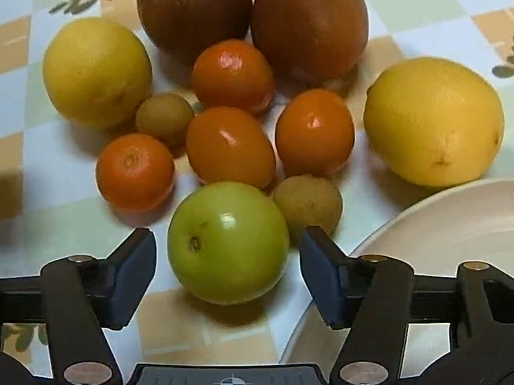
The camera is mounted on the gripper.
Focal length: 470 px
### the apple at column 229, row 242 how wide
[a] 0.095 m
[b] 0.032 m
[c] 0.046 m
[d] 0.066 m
c

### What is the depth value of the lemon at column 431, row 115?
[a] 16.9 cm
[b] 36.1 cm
a

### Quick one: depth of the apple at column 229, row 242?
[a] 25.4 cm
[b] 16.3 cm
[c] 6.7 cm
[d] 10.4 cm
b

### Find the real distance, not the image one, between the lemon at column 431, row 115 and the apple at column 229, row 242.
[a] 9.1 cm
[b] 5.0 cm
a

